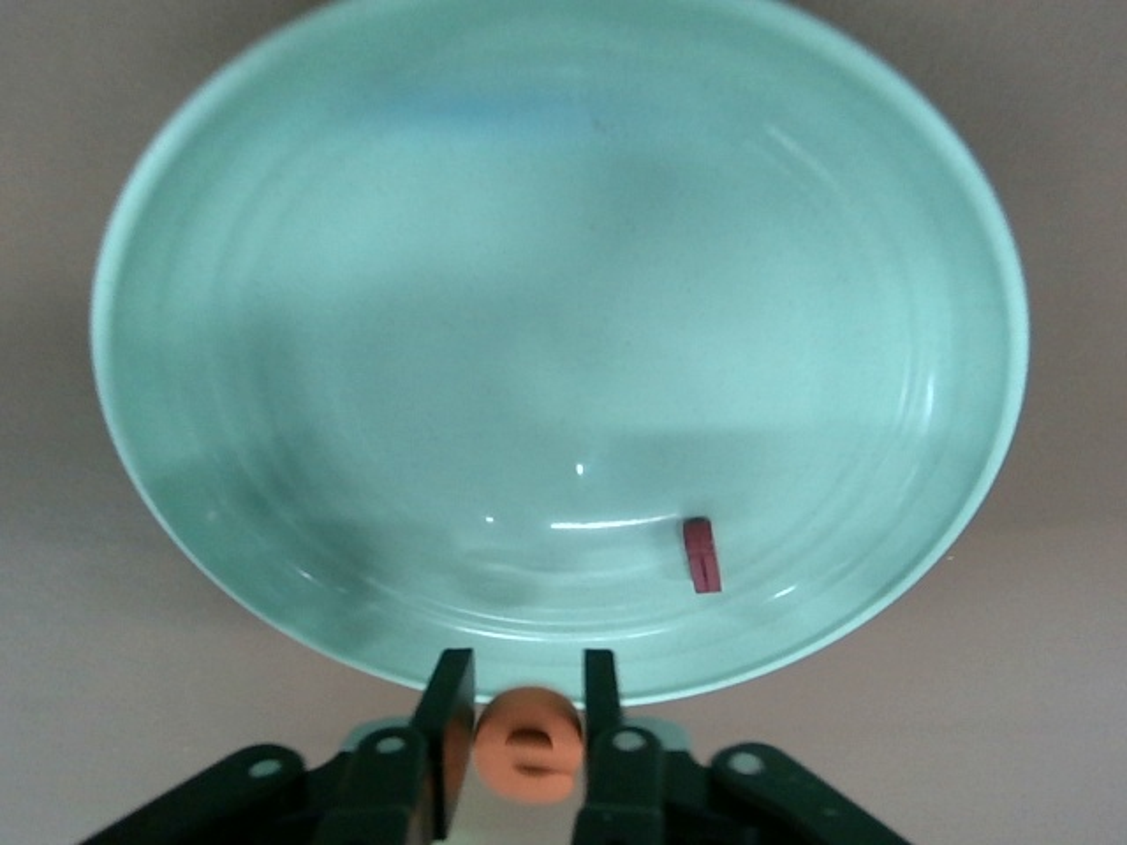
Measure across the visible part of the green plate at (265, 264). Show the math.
Physical size ≈ 18.5 cm
Opposite edges: (92, 352), (1027, 352)
Apparent size = 1027 - 92 = 935 px
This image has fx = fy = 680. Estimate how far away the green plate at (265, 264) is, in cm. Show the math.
Distance from the camera = focal length · physical size / apparent size = 680 · 18.5 / 935 = 13.5 cm
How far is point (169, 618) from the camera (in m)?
0.23
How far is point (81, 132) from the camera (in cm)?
13.2
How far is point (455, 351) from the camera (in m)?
0.16
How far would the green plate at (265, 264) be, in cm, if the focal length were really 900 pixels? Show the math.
Distance from the camera = focal length · physical size / apparent size = 900 · 18.5 / 935 = 17.8 cm
